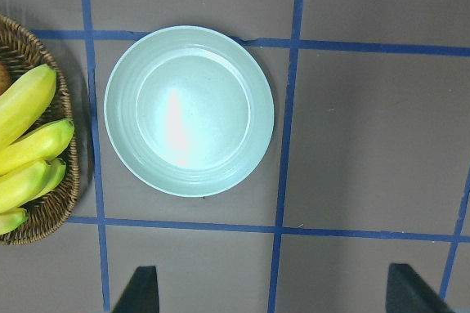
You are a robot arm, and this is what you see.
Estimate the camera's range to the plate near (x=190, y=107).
45.7 centimetres
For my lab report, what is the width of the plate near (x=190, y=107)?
19.5 centimetres
